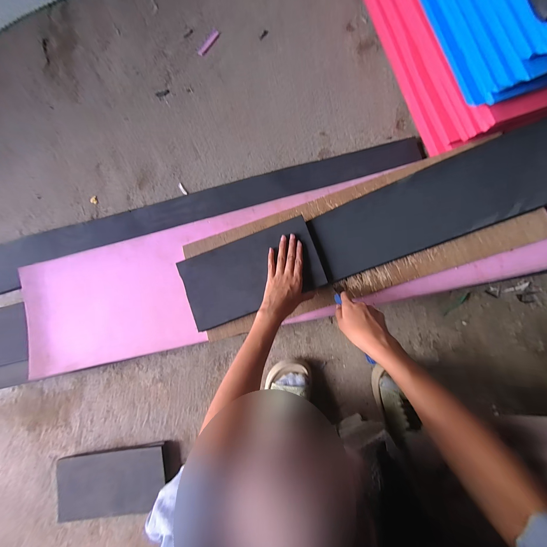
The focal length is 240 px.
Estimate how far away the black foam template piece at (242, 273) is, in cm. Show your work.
Endpoints: (187, 298), (316, 248)
Real size ~ 28.1 cm
Size in the image = sqrt((316 - 187)**2 + (298 - 248)**2) = 138 px
Depth = focal length * real size / size in the image = 240 * 28.1 / 138 = 48.9 cm
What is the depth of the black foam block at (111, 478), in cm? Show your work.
Endpoints: (56, 489), (165, 477)
Real size ~ 26.4 cm
Size in the image = sqrt((165 - 56)**2 + (489 - 477)**2) = 110 px
Depth = focal length * real size / size in the image = 240 * 26.4 / 110 = 57.6 cm
